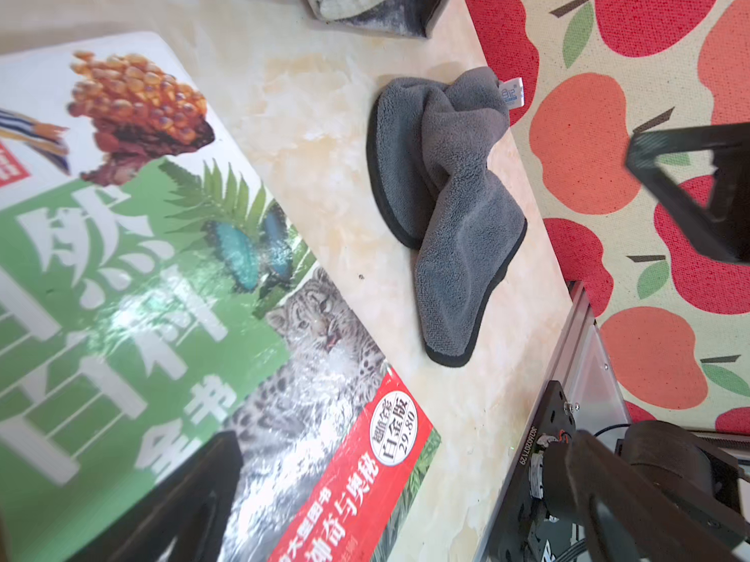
Q1. Where, left or right, would the book be in a top-bottom flipped copy of the picture?
A1. left

Q2. Suppose the image were accidentally flipped left-to-right. On which side of centre would the book then be, left or right?
A2. right

